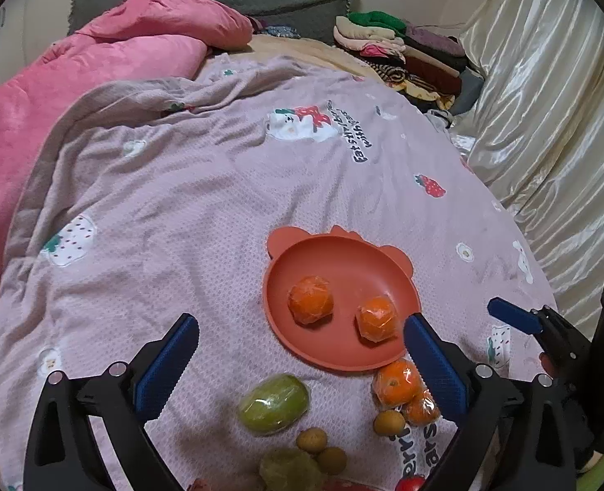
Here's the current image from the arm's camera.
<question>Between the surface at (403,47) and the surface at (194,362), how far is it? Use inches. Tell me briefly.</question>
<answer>72.5 inches</answer>
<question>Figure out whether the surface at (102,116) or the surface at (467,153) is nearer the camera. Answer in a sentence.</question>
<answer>The surface at (102,116) is nearer the lens.</answer>
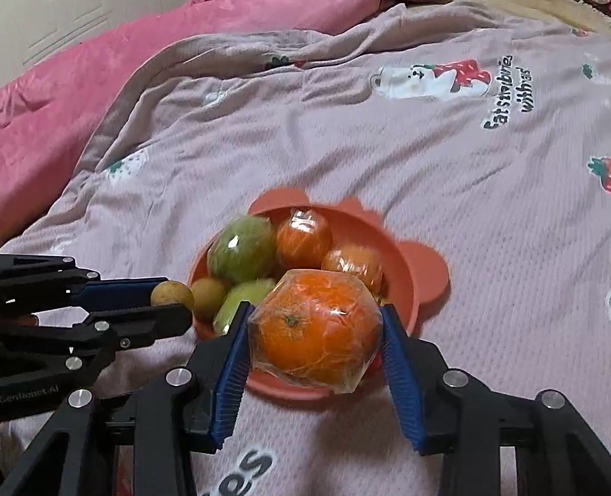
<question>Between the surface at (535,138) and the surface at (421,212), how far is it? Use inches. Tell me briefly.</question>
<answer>6.3 inches</answer>
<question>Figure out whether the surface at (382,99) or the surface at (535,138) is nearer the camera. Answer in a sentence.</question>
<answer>The surface at (535,138) is nearer the lens.</answer>
